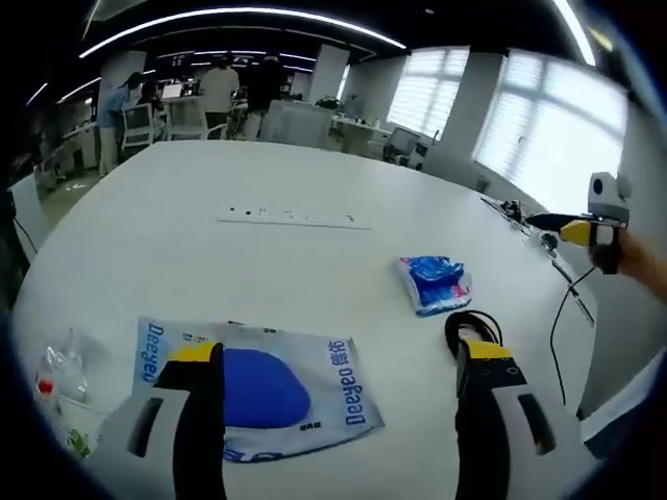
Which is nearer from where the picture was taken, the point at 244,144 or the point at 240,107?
the point at 244,144

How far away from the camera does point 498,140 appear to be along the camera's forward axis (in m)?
1.818

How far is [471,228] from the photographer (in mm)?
621

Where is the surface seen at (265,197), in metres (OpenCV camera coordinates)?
(-0.154, -0.104, 0.423)

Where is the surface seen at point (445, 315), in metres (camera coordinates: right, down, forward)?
(0.156, 0.099, 0.291)

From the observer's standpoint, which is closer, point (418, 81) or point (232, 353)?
point (232, 353)

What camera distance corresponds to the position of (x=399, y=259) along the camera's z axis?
326 mm

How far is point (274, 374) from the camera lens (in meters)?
0.160

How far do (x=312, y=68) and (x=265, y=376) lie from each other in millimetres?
6571

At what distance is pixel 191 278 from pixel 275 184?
31.8cm

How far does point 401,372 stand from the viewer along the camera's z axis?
204mm

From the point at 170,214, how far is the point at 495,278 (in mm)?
688

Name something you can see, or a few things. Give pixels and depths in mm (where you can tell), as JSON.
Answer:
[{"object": "blue tissue pack", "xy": [433, 282], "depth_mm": 311}, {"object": "clear plastic bag", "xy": [64, 375]}, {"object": "thin white strip", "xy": [292, 217], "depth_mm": 388}, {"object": "black wire", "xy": [552, 341]}, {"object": "white table", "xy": [207, 271], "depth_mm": 241}, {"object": "black cable coil", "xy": [472, 326]}]

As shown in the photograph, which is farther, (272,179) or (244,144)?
(244,144)

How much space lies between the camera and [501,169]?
1850 mm

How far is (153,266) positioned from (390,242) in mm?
396

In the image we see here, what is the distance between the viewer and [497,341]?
253mm

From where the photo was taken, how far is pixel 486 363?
73 mm
